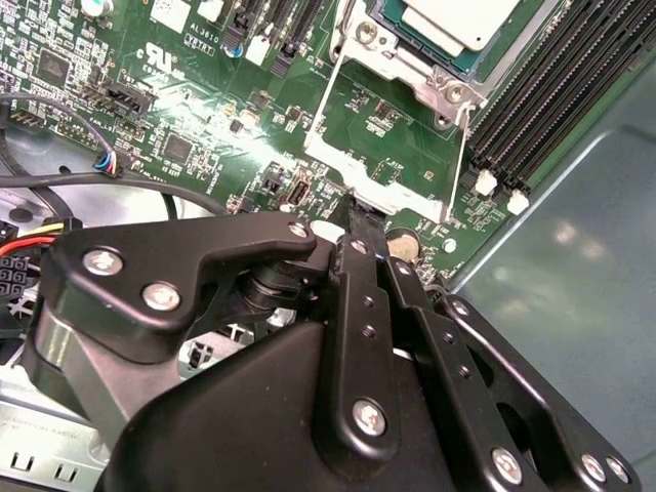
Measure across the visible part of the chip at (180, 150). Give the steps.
Real size ≈ 1.1 cm
Opposite edges: (166, 144), (189, 155)
Size in pixels = sqrt((189 - 166)^2 + (155 - 144)^2) = 25 px
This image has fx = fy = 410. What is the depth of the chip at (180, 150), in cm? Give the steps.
Distance = focal length * real size / size in pixels = 410 * 1.1 / 25 = 18.0 cm
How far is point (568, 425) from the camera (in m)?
0.090
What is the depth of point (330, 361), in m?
0.074
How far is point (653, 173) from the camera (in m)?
0.154
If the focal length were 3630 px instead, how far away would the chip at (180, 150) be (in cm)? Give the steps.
Distance = focal length * real size / size in pixels = 3630 * 1.1 / 25 = 159.7 cm
